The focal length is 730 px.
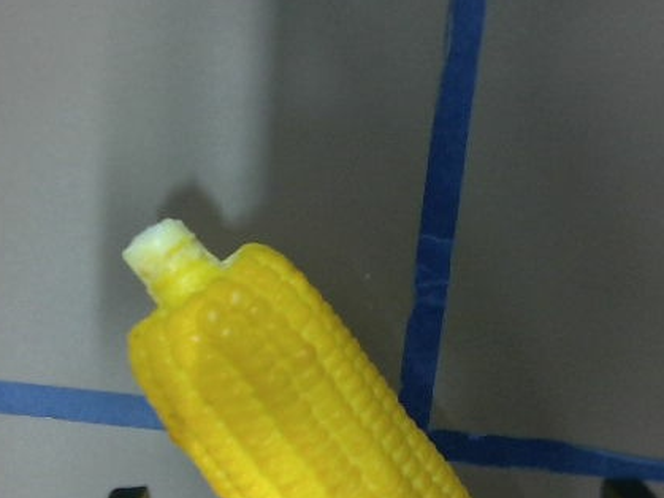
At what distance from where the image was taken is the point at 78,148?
0.674 ft

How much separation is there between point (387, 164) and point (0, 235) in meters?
0.11

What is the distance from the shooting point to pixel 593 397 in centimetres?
21.9

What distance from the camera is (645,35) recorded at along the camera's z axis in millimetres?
202

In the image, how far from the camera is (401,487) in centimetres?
17.7

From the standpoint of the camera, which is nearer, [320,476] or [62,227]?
[320,476]

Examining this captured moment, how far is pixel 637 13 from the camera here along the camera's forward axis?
0.661 feet

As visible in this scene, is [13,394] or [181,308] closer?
[181,308]

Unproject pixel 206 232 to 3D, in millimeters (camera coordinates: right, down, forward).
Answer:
(-36, -5, 210)

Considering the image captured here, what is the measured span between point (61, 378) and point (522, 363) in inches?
5.35

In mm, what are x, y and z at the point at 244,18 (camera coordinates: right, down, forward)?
(-24, -63, 200)

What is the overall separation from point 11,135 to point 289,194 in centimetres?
8.0

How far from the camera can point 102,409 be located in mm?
218

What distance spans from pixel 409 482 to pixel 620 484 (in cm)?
5.4

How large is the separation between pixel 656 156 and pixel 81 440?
7.33 inches

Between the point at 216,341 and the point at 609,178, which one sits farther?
the point at 609,178

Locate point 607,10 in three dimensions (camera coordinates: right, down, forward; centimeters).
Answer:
(7.5, -6.5, 20.1)

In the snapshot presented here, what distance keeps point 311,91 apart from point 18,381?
0.398 feet

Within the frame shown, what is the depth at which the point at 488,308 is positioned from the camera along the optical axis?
0.21 meters

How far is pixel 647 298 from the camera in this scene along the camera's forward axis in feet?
0.70

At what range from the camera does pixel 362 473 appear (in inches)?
6.85
